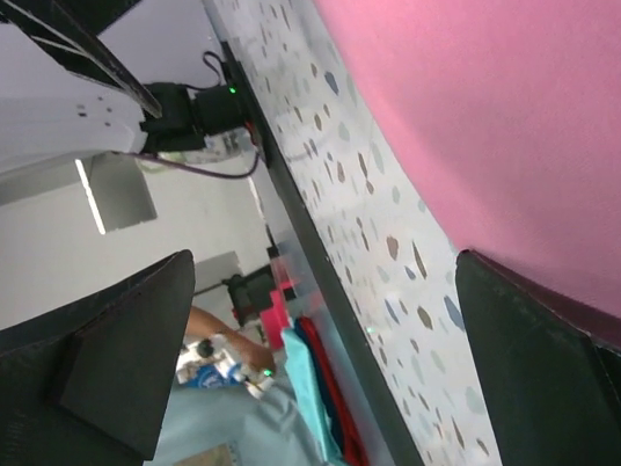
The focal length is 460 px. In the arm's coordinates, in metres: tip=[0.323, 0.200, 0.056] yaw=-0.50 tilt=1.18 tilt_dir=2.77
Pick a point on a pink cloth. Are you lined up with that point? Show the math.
Pink cloth: at (517, 55)
Where the gripper would land if lowered straight down: (451, 215)
Gap right in the image ≈ 0.000 m
Gap up in the image ≈ 0.068 m
Image right, in the arm's axes = (cos(yaw), sin(yaw)) = (cos(-0.50), sin(-0.50)) = (0.878, -0.479)
Image up, in the arm's axes = (-sin(yaw), cos(yaw)) = (0.479, 0.878)
Move = gap right × image right + gap up × image up = 0.000 × (0.878, -0.479) + 0.068 × (0.479, 0.878) = (0.033, 0.060) m
New position = tip + move = (0.323, 0.200) + (0.033, 0.060) = (0.356, 0.260) m
Length of the move = √(0.033² + 0.060²) = 0.068 m
Lined up (within 0.02 m)? 0.068 ≥ 0.02, so no
